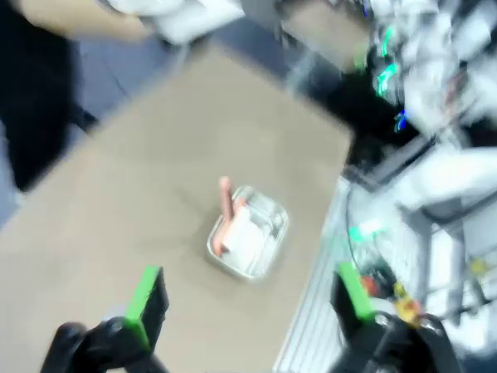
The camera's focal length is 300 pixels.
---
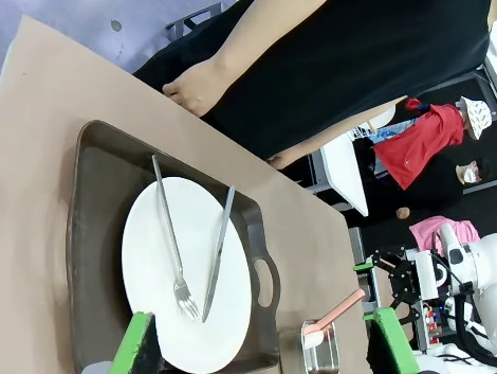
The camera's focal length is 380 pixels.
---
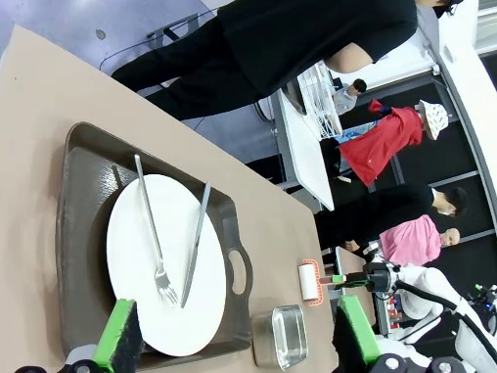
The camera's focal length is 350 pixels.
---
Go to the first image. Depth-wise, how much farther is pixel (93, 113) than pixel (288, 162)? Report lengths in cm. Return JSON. {"result_cm": 79.7}
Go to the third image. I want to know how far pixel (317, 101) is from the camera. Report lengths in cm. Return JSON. {"result_cm": 213.8}
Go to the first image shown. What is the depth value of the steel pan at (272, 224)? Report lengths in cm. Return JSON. {"result_cm": 67.4}
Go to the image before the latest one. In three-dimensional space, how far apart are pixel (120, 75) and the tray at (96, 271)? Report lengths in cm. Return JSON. {"result_cm": 27.3}
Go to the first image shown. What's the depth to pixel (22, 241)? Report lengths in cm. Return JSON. {"result_cm": 44.3}
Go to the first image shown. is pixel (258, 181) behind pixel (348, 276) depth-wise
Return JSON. {"result": true}
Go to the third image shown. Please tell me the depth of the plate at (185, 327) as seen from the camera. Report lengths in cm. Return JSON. {"result_cm": 46.1}
